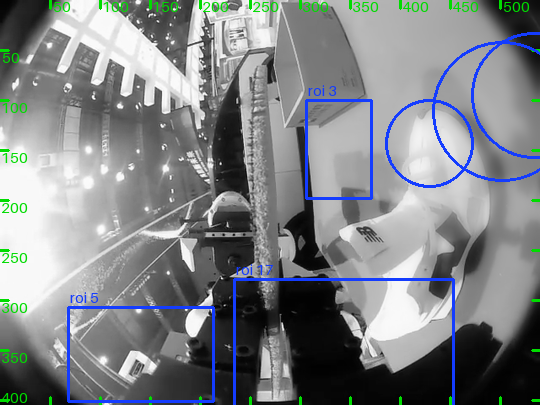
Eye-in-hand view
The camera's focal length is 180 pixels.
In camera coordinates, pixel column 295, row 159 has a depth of 2.66m.
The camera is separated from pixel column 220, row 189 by 2.74m.
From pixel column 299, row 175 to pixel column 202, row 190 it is 5.40m.
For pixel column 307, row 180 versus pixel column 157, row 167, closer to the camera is pixel column 307, row 180.
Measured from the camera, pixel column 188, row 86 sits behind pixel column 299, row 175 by 3.63m.
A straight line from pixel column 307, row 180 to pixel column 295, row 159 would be 0.36m long.
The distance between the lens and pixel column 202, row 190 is 6.94m.
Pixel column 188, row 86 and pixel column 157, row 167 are 3.93m apart.
